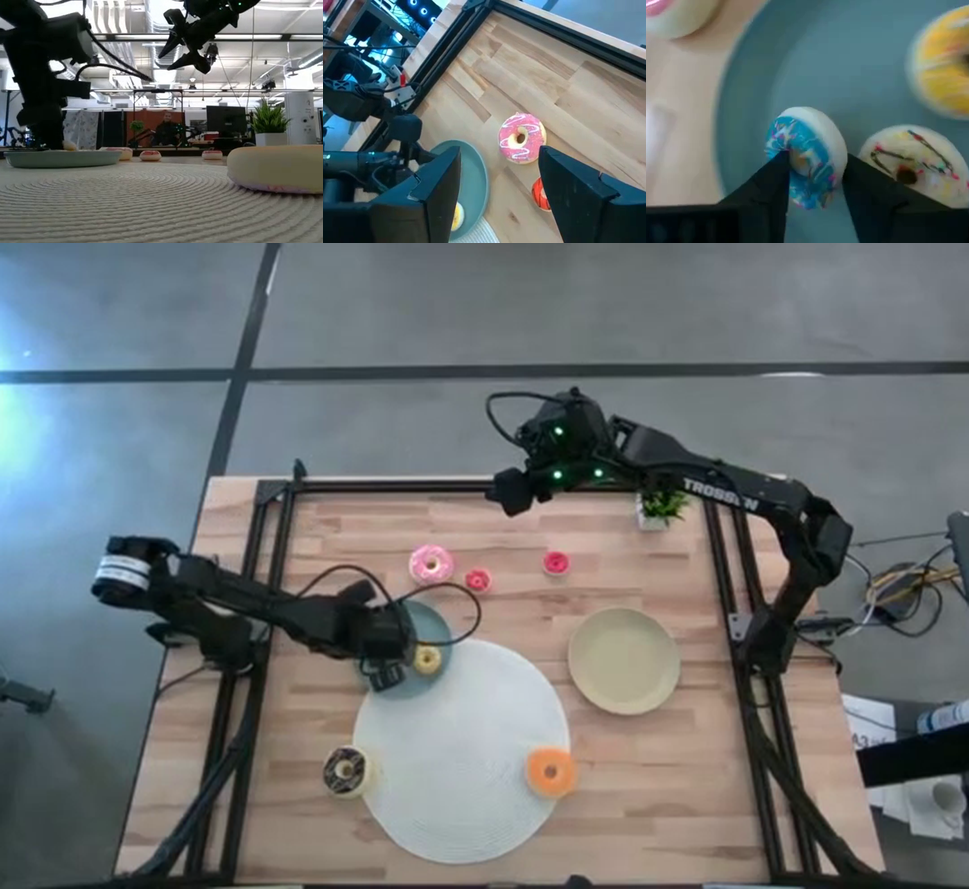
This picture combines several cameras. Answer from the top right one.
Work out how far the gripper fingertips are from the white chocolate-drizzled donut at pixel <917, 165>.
roughly 0.044 meters

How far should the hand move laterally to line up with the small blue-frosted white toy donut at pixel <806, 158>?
left 0.007 meters

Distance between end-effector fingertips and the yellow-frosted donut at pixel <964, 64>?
roughly 0.078 meters

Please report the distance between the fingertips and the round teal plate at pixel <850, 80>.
roughly 0.050 meters

